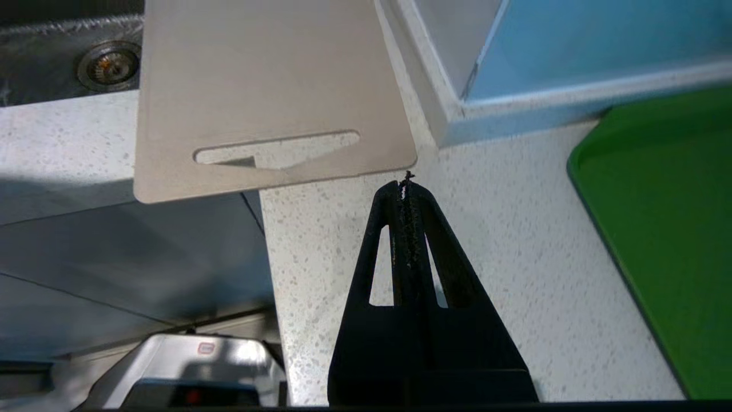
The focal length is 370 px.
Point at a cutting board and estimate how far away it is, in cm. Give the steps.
Position in the image: (273, 109)
Opposite edges: (140, 101), (401, 101)
Span in pixels = 401 − 140 = 261 px
Actual span ≈ 25.4 cm
Distance = focal length × actual span ÷ span in pixels = 370 × 25.4 ÷ 261 = 36.0 cm
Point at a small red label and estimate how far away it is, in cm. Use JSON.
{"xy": [207, 347], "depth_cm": 84.7}
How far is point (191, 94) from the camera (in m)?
0.360
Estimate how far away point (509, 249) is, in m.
0.317
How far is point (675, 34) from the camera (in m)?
0.300
